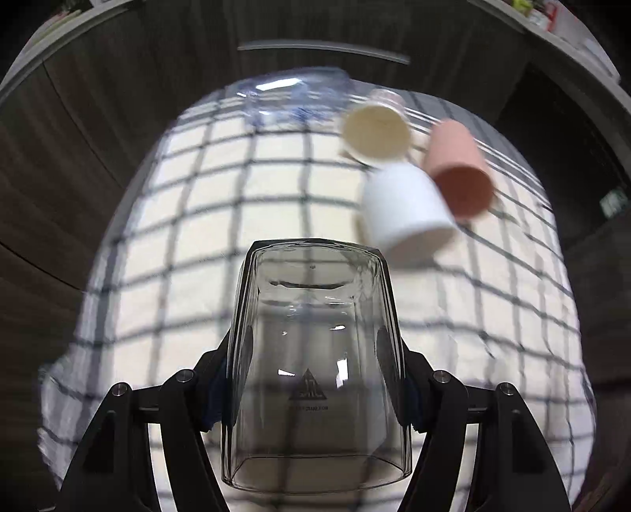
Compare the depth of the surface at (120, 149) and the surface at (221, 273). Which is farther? the surface at (120, 149)
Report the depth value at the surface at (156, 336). 16.2cm
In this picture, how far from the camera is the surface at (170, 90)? 70.0cm
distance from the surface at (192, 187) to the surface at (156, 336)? 15.0cm
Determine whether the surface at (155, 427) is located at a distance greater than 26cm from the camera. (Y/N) N
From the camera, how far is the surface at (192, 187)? 21.8cm
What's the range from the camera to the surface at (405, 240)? 15.5cm
